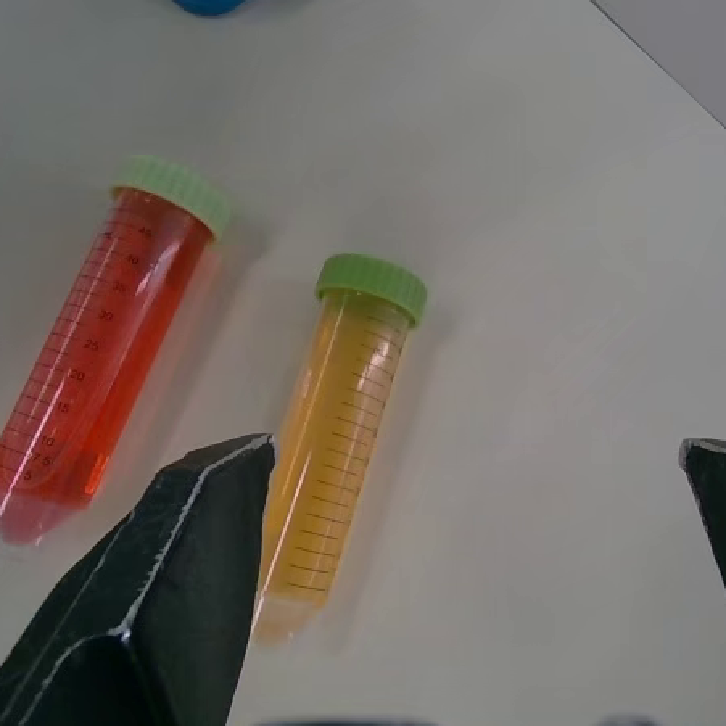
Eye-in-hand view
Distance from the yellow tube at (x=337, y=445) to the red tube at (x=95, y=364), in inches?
2.8 in
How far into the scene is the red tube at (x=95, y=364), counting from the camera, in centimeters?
17.8 cm
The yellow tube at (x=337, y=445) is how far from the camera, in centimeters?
19.3 cm
